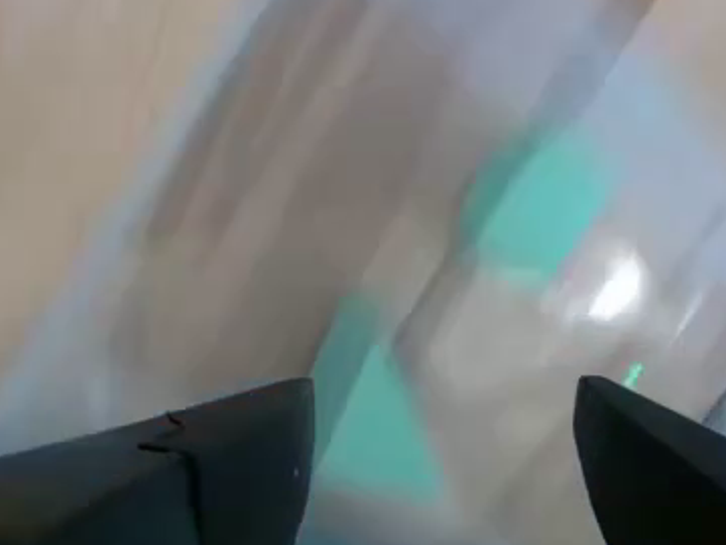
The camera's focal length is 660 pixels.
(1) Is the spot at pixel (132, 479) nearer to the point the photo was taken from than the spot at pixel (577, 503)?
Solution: yes
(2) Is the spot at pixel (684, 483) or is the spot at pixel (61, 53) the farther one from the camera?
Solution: spot at pixel (61, 53)
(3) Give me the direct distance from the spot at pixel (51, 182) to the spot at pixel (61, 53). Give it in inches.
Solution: 1.1
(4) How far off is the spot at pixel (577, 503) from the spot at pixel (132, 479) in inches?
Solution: 8.9
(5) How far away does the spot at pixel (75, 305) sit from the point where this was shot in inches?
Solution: 6.4
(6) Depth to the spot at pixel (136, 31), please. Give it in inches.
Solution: 5.7
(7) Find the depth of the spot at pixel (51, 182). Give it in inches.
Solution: 5.9
